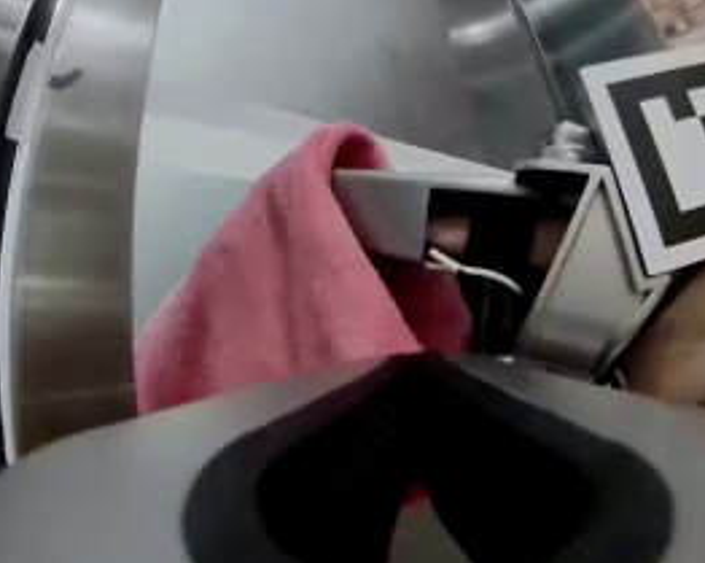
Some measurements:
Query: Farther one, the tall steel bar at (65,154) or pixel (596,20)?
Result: pixel (596,20)
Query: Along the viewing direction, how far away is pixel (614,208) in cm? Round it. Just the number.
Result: 10
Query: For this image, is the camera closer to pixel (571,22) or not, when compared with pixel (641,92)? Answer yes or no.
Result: No
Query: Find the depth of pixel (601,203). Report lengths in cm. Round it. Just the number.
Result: 11
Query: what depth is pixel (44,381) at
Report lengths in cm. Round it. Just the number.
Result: 13
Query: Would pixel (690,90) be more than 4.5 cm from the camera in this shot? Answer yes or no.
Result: Yes
